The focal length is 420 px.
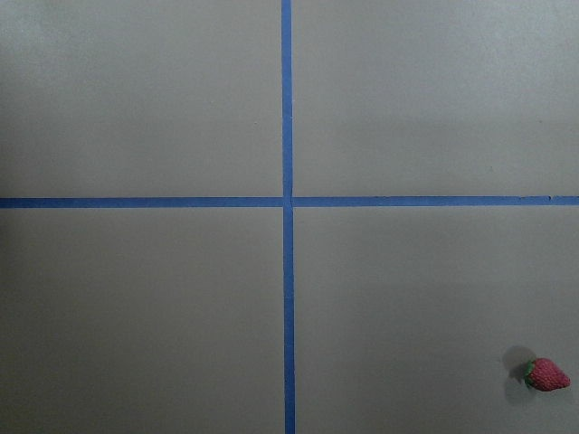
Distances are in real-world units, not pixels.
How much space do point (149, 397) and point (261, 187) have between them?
22.8 cm

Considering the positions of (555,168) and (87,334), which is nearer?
(87,334)

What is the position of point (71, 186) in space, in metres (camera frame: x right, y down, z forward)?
(-0.211, -0.032, 0.407)

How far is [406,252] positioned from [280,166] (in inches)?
5.97

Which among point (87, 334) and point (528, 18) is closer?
point (87, 334)

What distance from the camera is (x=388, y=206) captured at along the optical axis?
419 mm

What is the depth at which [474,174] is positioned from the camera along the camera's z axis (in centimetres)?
42.4

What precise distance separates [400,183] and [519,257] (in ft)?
0.464

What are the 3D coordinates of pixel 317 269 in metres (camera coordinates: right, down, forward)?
(0.027, 0.049, 0.413)

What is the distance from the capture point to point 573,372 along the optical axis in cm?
41.8

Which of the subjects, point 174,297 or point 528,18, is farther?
point 528,18

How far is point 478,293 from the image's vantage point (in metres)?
0.418

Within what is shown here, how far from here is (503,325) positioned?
1.370ft

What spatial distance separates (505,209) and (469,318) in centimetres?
11.5

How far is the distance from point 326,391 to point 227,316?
11.9cm

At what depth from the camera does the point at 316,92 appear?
0.420 m

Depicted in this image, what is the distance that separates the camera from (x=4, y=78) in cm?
40.9

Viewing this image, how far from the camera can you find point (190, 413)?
1.316ft

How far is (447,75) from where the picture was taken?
16.80 inches

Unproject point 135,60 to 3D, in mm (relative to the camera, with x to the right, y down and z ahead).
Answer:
(-153, -157, 415)

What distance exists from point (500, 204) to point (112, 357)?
1.342 feet
